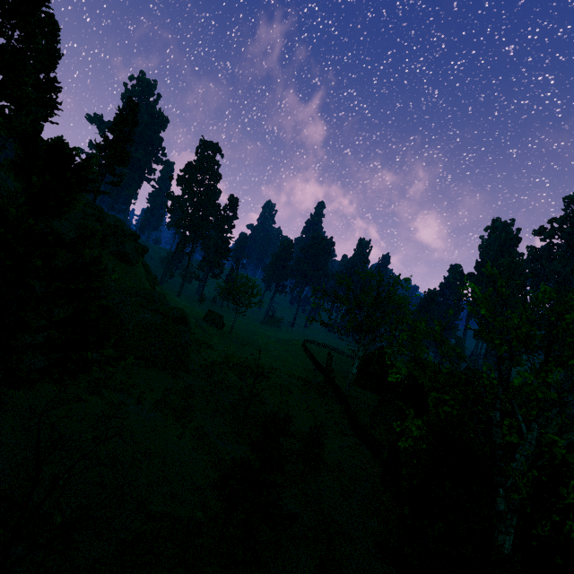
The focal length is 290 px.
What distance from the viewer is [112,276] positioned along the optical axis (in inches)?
413

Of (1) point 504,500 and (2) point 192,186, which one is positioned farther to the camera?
(2) point 192,186

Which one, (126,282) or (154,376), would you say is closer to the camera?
(154,376)

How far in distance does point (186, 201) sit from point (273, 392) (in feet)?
193

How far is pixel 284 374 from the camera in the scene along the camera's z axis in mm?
37750

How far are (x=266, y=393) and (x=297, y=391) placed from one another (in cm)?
437

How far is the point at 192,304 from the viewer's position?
2837 inches

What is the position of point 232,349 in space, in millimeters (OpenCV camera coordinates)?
(-7698, 8844, 40719)

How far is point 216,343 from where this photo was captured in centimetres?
4012

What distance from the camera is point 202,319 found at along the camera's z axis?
4706 centimetres

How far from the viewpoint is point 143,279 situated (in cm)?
3988

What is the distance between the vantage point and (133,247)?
120 feet

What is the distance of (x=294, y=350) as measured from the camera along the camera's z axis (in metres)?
58.8

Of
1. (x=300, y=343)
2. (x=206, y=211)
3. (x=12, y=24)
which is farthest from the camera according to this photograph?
(x=206, y=211)

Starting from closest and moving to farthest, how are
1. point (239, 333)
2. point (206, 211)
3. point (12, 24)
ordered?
1. point (12, 24)
2. point (239, 333)
3. point (206, 211)

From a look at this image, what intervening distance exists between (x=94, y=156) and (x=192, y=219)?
6440 cm

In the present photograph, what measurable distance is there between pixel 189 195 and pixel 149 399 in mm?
66046

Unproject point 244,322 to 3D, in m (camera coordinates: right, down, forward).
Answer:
(-11.65, 9.69, 78.50)

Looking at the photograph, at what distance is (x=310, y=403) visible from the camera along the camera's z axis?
31922 millimetres

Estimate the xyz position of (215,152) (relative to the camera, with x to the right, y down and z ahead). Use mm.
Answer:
(-19596, -36849, 78875)

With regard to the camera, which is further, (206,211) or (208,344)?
(206,211)

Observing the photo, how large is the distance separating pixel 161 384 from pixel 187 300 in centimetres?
5765

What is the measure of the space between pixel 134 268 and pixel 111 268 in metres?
4.92
